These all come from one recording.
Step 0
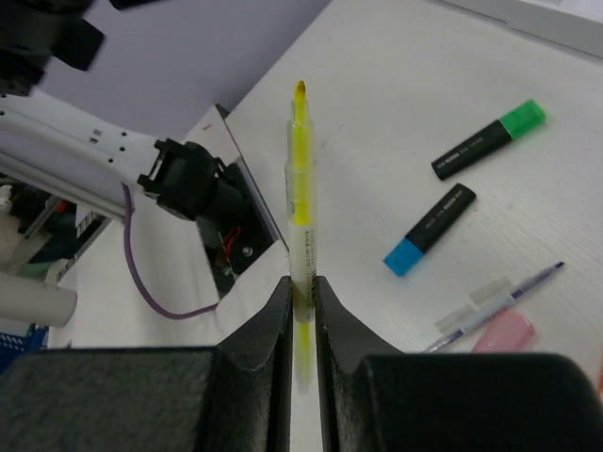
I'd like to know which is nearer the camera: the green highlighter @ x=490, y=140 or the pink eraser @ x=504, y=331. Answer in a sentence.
The closer one is the pink eraser.
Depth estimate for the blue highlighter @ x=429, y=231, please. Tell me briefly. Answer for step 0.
About 34.6 cm.
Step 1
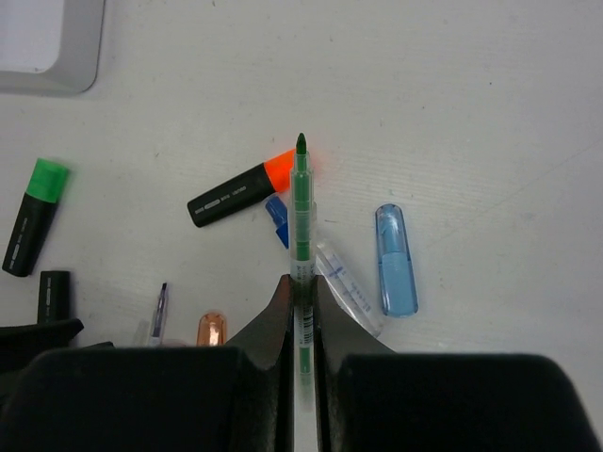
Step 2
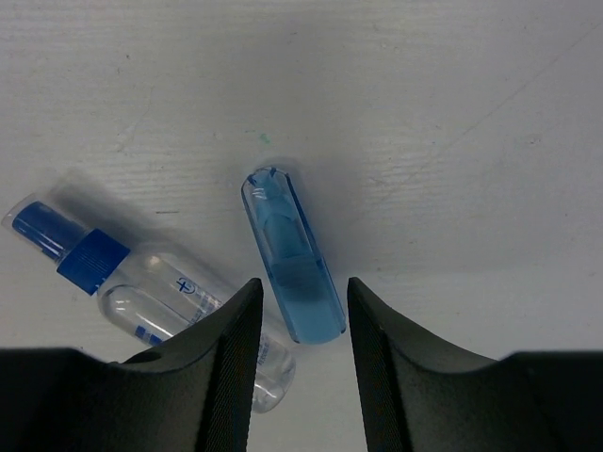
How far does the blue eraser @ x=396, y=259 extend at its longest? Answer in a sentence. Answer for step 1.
I make the blue eraser @ x=396, y=259 about 8.4 cm.
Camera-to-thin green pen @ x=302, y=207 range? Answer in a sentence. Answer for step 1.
It's 12.6 cm away.
